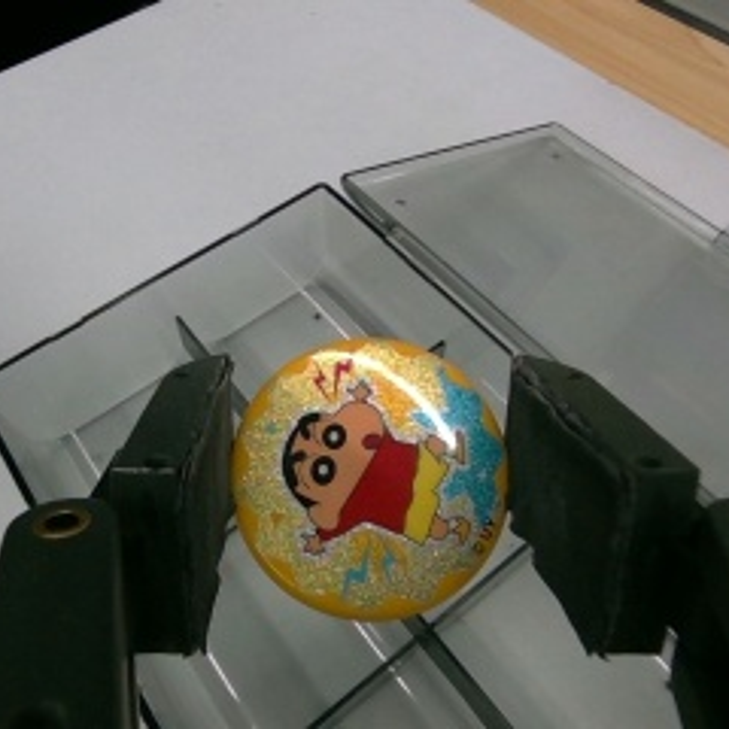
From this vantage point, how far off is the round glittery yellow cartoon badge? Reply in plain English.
I'd estimate 8.6 cm.
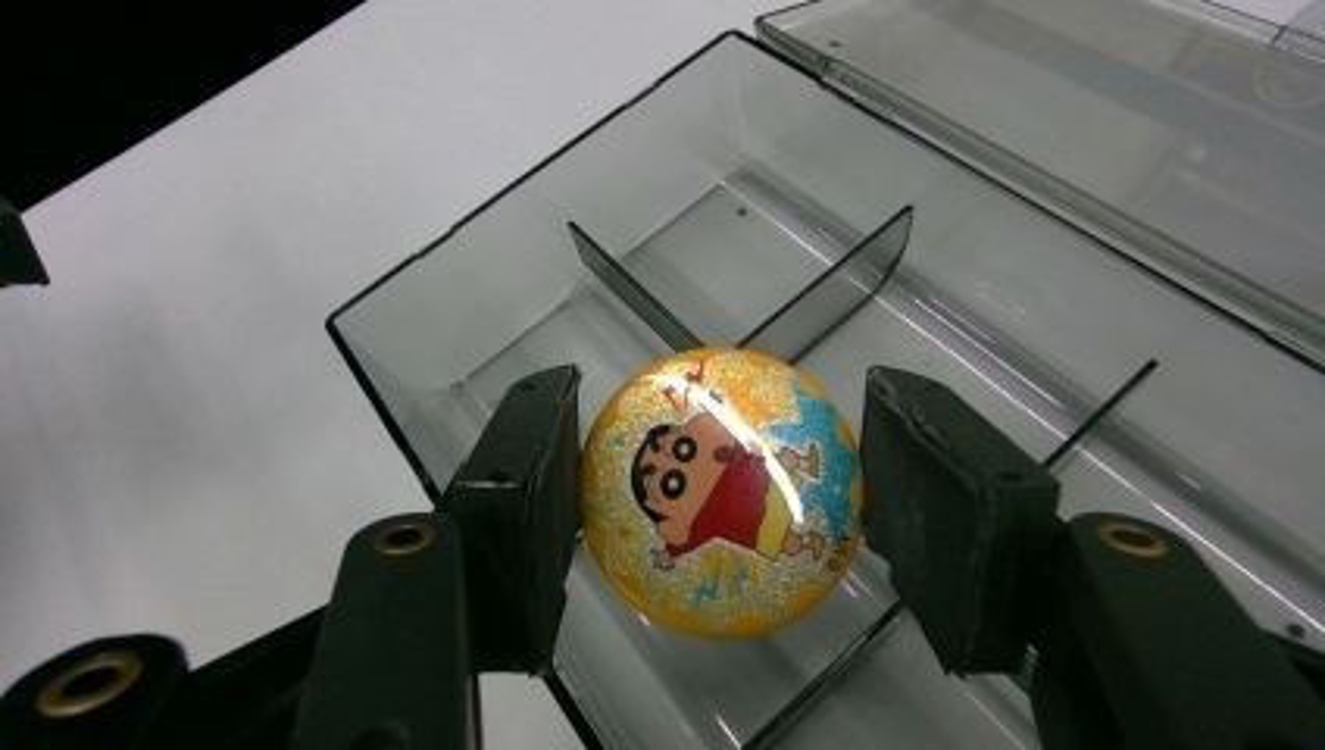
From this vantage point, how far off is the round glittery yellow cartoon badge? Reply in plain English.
I'd estimate 8.6 cm.
